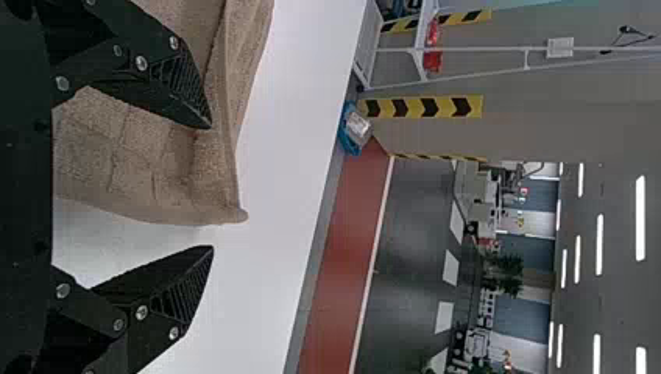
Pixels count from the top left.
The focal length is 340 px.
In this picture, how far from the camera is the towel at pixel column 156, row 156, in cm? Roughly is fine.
roughly 20 centimetres
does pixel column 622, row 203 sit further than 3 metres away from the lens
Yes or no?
yes
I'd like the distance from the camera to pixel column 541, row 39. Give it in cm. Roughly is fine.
roughly 190 centimetres
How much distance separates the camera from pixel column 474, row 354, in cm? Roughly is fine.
roughly 789 centimetres
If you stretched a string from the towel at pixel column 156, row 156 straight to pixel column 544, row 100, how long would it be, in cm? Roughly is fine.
roughly 204 centimetres
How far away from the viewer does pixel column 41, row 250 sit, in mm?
roughly 99 millimetres
